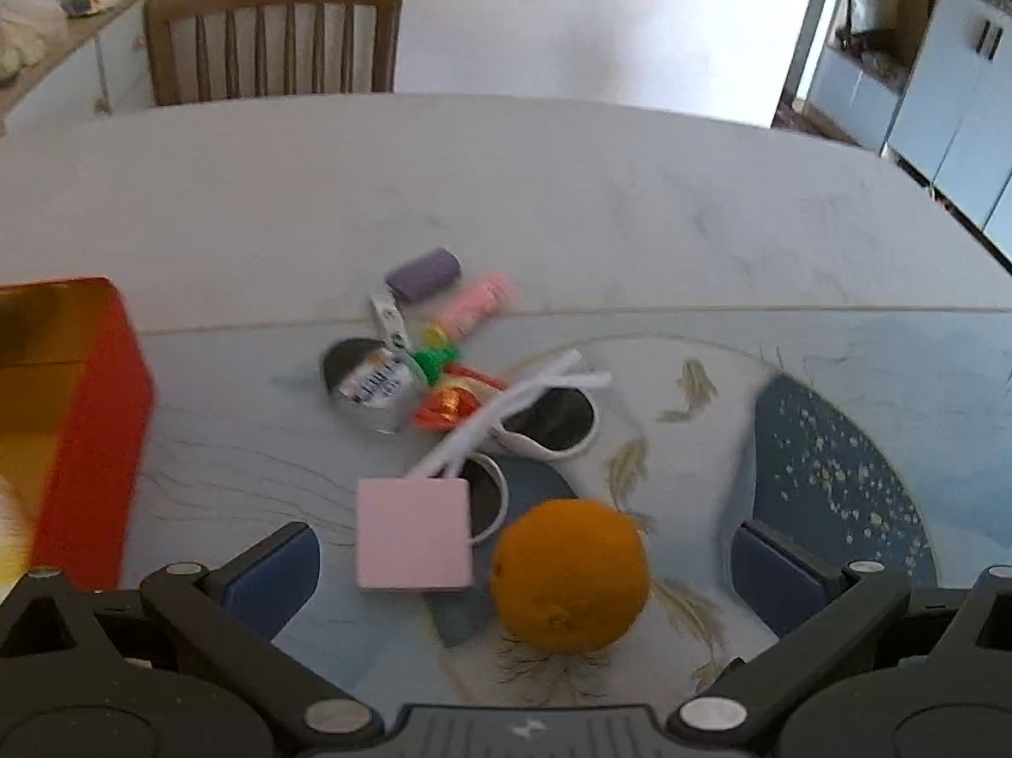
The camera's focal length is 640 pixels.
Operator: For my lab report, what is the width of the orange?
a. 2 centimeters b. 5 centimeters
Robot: b.
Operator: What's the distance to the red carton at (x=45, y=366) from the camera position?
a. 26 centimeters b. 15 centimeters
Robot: a.
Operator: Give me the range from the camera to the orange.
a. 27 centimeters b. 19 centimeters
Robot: b.
